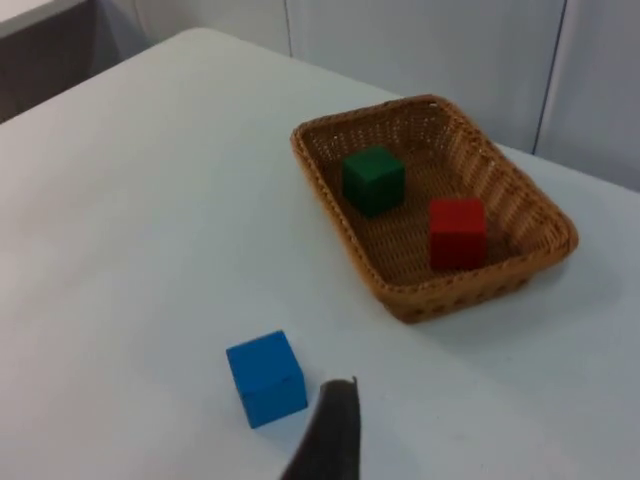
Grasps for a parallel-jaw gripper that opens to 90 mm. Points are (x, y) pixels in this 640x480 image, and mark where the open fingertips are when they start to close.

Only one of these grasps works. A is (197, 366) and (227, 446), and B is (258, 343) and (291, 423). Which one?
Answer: B

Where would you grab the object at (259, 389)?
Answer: [[225, 399], [308, 368]]

